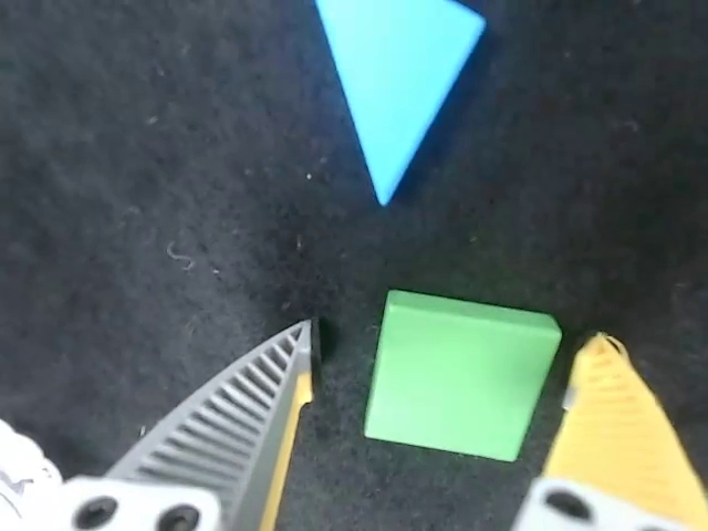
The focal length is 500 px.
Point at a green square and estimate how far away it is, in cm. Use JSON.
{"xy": [459, 374], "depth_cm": 10.4}
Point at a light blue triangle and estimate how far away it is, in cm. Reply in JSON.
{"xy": [398, 66], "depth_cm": 8.2}
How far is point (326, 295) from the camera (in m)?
0.108
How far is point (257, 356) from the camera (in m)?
0.105
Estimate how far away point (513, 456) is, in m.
0.111
